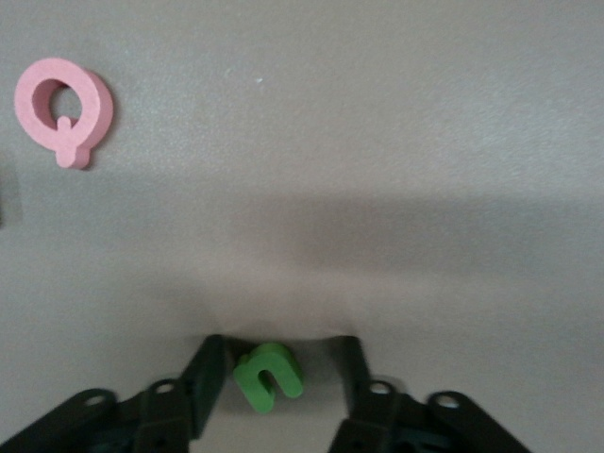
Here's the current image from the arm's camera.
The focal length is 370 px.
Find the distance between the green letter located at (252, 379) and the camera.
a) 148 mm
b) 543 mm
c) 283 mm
a

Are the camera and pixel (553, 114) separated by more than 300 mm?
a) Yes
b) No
b

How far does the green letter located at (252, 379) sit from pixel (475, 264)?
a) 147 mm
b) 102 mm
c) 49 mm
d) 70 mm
b

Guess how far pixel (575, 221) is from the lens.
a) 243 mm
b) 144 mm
b

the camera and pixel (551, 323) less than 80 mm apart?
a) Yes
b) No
b

